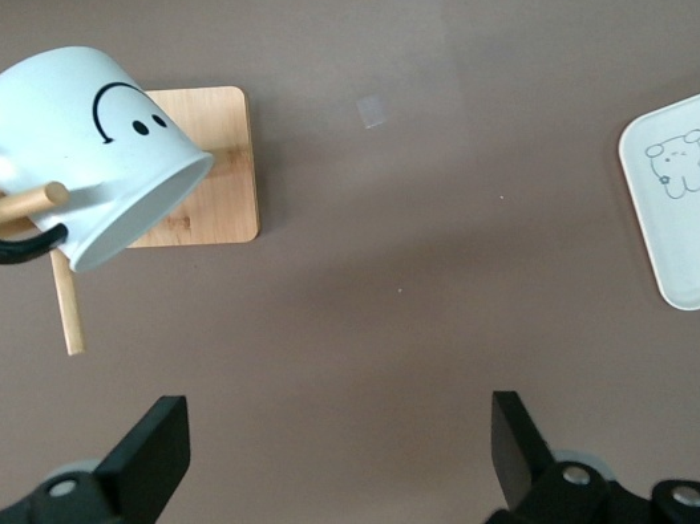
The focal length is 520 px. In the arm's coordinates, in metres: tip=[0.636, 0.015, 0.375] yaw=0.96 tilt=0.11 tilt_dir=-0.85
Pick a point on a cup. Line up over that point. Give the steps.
Cup: at (63, 118)
Where the gripper would land: (376, 198)
Gap right in the image ≈ -0.140 m
Gap up in the image ≈ 0.091 m
Image right, in the arm's axes = (cos(yaw), sin(yaw)) = (cos(0.96), sin(0.96)) = (0.574, 0.819)
Image up, in the arm's axes = (-sin(yaw), cos(yaw)) = (-0.819, 0.574)
Move = gap right * image right + gap up * image up = -0.140 * (0.574, 0.819) + 0.091 * (-0.819, 0.574) = (-0.155, -0.062) m
Target = tip + move = (0.636, 0.015) + (-0.155, -0.062) = (0.481, -0.047) m
Distance to move = sqrt((-0.155)^2 + (-0.062)^2) = 0.167 m
Lined up before the move (within 0.02 m)? 0.167 >= 0.02, so no
